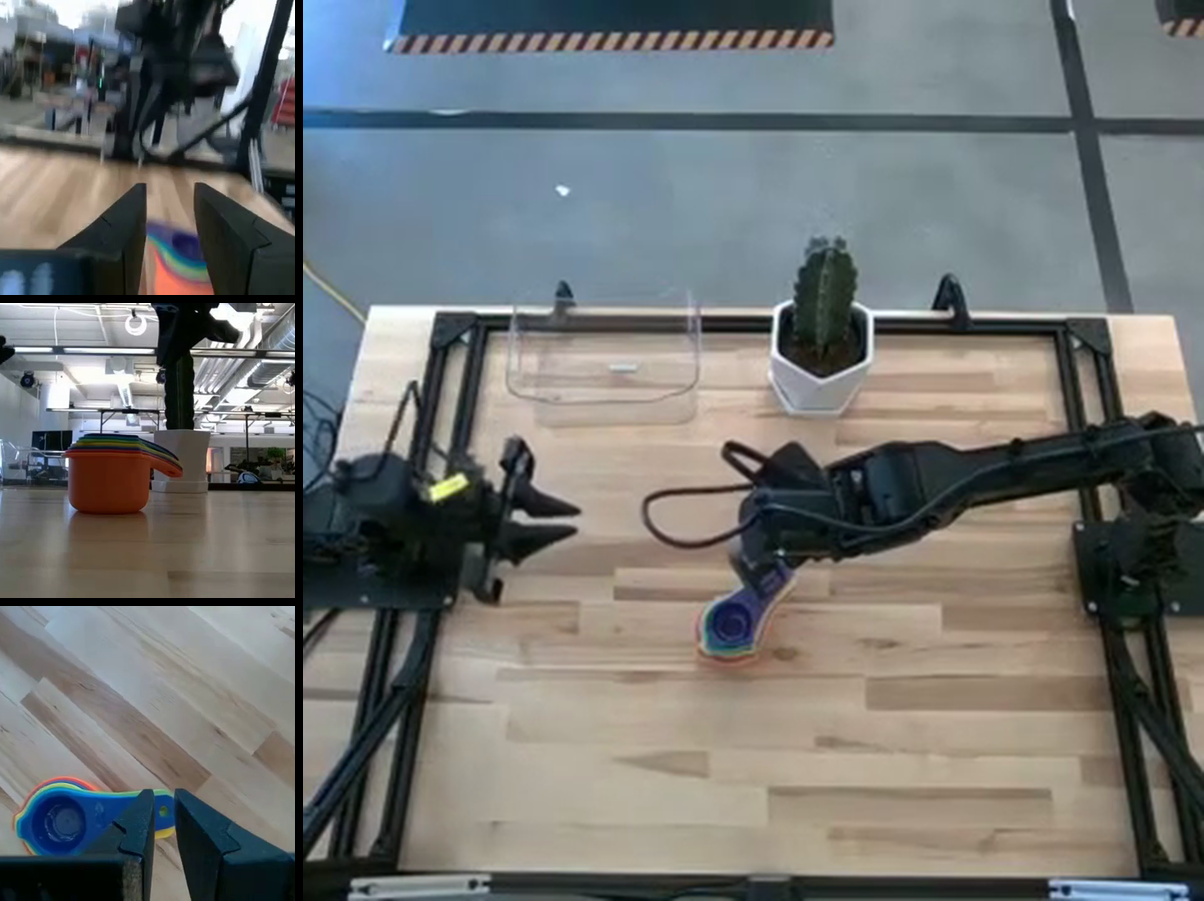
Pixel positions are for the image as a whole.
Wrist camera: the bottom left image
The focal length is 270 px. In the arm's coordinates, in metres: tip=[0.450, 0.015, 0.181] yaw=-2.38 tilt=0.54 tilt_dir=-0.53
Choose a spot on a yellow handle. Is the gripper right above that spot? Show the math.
Yellow handle: at (165, 832)
Going straight down, the gripper lands at: (178, 799)
Error right in the image ≈ -0.010 m
Error up in the image ≈ -0.029 m
Image right, in the arm's axes = (cos(yaw), sin(yaw)) = (cos(-2.38), sin(-2.38)) = (-0.724, -0.690)
Image up, in the arm's axes = (-sin(yaw), cos(yaw)) = (0.690, -0.724)
Move = error right * image right + error up * image up = -0.010 * (-0.724, -0.690) + (-0.029) * (0.690, -0.724) = (-0.013, 0.028) m
Goal = tip + move = (0.450, 0.015) + (-0.013, 0.028) = (0.437, 0.043) m
Length of the move = sqrt((-0.013)^2 + 0.028^2) = 0.031 m
Lined up (within 0.02 m)? 0.031 >= 0.02, so no
